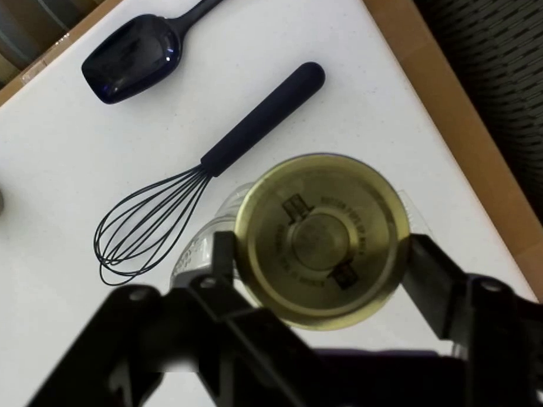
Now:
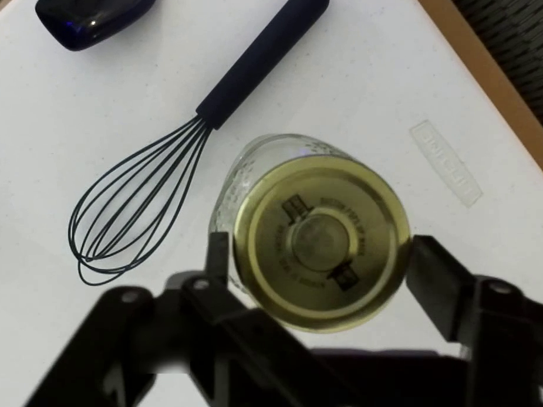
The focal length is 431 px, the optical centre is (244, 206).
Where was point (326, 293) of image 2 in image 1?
moved
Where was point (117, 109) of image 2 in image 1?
[142, 146]
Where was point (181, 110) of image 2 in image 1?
[192, 154]
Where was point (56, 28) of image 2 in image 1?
[95, 86]
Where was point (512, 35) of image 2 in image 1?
[518, 108]
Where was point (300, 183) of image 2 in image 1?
moved
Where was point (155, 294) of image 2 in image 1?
[163, 292]
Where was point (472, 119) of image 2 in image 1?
[445, 196]
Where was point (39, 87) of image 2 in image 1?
[83, 120]
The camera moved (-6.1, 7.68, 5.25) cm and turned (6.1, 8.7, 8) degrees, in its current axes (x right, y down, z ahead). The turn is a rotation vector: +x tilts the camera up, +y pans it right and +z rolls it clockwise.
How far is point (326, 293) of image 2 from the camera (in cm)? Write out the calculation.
Same point in image 1: it moved, so can't triangulate
Depth ≈ 15.5 cm
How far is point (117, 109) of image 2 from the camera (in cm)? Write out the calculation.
Same point in image 1: (142, 146)
Lens distortion: small
With the camera's turn undone = (142, 146) rotated by (-6.1, -8.7, -8) degrees = (66, 210)
Parallax in y = 210 - 109 = 101 px
Pixels from centre = 210 - 206 = 4 px
Depth = (focal length × move down - pixels from centre × move ahead) / parallax = (431 × 7.68 - 4 × 5.25) / 101 = (3310.08 - 21) / 101 = 3289.08 / 101 = 32.6 cm
